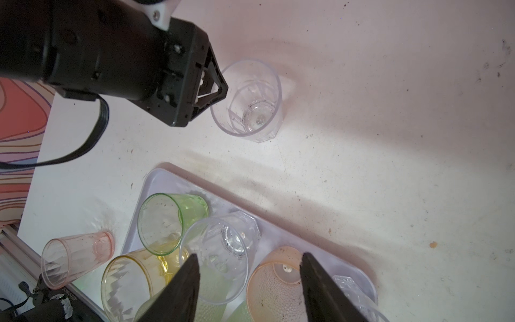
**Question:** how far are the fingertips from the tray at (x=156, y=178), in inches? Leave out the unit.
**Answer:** 11.8

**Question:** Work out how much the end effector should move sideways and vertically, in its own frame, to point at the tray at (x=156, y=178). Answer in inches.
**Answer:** 6.9 left, then 3.6 down

